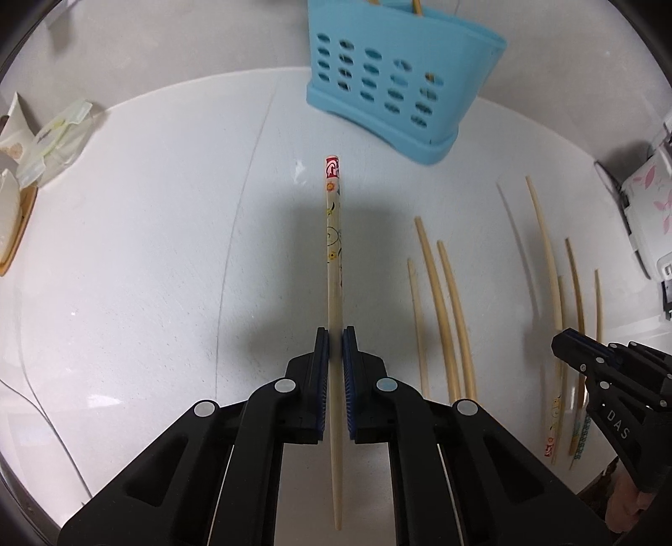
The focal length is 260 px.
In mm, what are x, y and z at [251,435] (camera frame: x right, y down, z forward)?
(-21, 41, 55)

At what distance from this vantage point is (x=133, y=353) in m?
0.147

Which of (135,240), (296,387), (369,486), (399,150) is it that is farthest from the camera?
(399,150)

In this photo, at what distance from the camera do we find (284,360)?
0.510 feet

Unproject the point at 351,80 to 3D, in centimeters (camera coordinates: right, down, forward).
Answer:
(1.6, -16.7, 17.4)

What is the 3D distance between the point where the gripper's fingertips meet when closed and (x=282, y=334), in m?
0.044

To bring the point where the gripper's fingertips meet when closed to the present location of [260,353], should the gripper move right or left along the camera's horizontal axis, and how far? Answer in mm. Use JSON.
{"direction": "left", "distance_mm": 46}

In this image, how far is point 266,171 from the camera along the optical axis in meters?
0.198

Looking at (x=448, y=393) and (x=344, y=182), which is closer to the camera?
(x=448, y=393)

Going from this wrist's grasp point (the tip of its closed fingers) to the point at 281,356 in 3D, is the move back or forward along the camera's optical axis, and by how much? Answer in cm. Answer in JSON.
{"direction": "forward", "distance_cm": 2.6}

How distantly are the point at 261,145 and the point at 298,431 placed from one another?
0.224 m

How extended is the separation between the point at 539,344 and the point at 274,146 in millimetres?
294

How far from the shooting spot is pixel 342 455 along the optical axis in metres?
0.125

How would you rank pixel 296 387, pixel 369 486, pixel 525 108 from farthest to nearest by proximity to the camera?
pixel 525 108
pixel 369 486
pixel 296 387

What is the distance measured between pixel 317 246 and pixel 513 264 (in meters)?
0.169

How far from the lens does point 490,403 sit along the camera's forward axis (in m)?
0.151

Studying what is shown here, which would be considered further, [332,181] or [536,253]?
[536,253]

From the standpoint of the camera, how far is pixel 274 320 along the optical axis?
163 millimetres

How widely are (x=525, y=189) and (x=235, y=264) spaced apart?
29.9cm

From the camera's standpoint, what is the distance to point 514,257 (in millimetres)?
189

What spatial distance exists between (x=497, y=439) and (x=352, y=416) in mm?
44

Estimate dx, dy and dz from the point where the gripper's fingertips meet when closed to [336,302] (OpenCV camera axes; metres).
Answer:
(0.002, -0.021, 0.002)

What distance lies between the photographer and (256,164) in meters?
0.200

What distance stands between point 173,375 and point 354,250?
0.157 metres

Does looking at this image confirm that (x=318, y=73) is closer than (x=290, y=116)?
Yes

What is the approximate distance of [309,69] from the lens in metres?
0.253

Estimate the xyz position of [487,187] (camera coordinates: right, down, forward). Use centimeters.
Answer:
(15.2, -8.7, 21.0)
